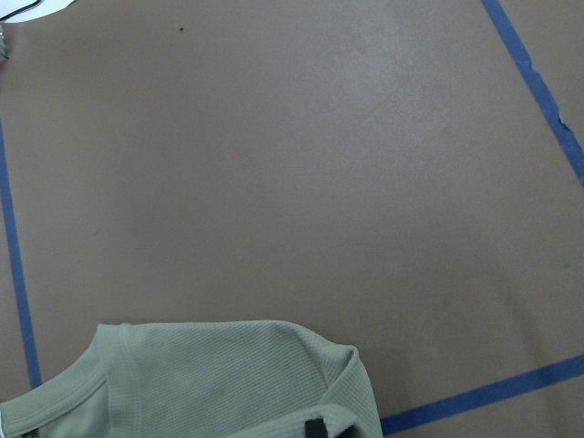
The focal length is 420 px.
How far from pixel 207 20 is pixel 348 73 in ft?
0.420

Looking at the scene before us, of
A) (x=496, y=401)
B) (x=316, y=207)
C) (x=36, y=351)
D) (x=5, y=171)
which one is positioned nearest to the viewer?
(x=496, y=401)

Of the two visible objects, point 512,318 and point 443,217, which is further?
point 443,217

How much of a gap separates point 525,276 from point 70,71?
38.3cm

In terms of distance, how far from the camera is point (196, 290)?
0.963ft

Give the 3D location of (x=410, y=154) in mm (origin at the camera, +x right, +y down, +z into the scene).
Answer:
(78, -42, 282)

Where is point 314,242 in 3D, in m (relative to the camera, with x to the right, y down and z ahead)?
(0.014, 0.017, 0.283)

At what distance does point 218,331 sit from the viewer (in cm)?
28.0

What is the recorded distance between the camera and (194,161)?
31.7 centimetres

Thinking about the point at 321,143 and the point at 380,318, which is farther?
the point at 321,143

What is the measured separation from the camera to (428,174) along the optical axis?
276mm

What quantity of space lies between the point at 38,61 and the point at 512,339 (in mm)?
430

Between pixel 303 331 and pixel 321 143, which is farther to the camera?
pixel 321 143

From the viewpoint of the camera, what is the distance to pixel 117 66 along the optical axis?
0.353 m

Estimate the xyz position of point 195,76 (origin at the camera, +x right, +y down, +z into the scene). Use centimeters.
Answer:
(-7.7, -11.2, 33.3)

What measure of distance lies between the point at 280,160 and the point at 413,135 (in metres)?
0.093

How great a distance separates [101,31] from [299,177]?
22.7 centimetres

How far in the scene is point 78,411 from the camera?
292mm

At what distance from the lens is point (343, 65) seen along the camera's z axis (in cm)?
30.7

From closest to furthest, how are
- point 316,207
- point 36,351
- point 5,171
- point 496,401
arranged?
point 496,401, point 316,207, point 36,351, point 5,171

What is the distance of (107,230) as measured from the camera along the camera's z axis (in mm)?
321

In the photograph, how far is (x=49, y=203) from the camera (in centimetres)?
33.9

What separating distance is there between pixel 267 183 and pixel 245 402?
14.5cm
